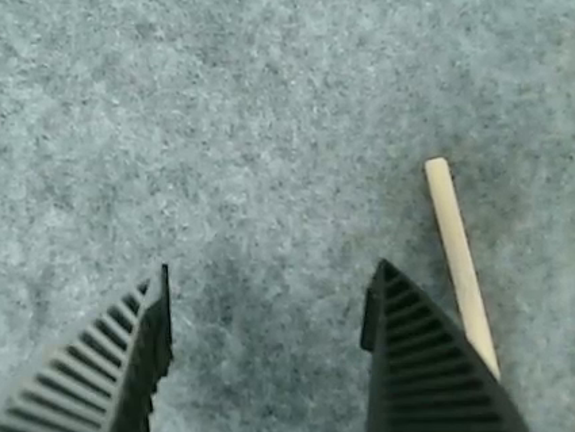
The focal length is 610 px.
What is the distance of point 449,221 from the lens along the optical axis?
16.7 centimetres

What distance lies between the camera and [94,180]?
0.151 meters

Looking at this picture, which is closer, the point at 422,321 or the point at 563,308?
the point at 422,321

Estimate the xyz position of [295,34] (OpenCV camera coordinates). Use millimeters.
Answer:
(2, -48, 164)

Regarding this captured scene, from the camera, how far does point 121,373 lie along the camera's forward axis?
0.095 m

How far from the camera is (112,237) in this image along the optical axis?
0.151 m

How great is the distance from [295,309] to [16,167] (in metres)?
0.079

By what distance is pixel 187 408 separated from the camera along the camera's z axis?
0.500 ft

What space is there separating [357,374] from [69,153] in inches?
3.68

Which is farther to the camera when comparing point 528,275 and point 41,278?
point 528,275

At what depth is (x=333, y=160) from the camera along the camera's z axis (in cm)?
16.4

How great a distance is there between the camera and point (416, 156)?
16.9 cm

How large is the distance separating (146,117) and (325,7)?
57 millimetres

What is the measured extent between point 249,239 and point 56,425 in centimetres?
8.2

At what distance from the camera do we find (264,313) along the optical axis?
15.8cm

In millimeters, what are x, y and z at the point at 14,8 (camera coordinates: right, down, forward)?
(-69, -52, 150)

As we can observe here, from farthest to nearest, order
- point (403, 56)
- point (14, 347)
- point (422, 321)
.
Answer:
point (403, 56), point (14, 347), point (422, 321)
